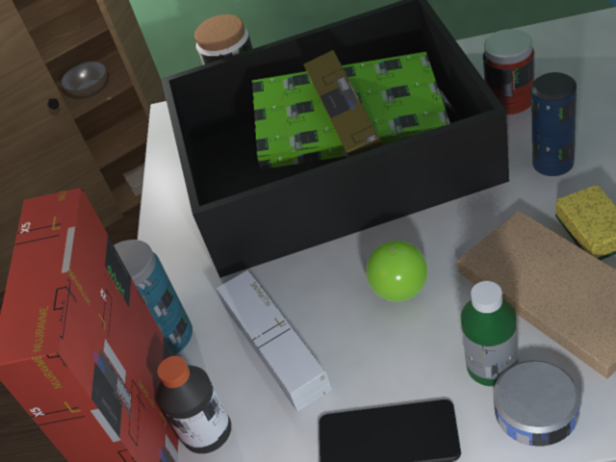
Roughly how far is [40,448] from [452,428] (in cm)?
132.6

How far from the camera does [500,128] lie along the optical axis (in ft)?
3.44

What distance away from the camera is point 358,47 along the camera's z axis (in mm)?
1264

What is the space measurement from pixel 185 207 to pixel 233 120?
0.17 meters

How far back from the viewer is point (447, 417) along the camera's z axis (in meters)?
0.89

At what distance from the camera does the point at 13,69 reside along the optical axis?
1.99 metres

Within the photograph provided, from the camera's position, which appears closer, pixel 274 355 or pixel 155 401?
pixel 155 401

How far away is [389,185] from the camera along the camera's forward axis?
3.496 ft

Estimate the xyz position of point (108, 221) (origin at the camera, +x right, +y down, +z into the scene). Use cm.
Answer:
(-56.1, -2.6, 238.5)

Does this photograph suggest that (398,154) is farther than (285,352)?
Yes

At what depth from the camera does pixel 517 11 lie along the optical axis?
1495 mm

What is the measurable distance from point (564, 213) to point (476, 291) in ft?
0.79

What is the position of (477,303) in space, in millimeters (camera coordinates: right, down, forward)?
(167, 72, 837)

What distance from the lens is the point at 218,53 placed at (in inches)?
48.63

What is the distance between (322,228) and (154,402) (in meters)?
0.33

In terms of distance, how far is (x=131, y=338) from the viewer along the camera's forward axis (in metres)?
0.86

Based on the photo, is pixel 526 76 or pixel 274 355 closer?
pixel 274 355
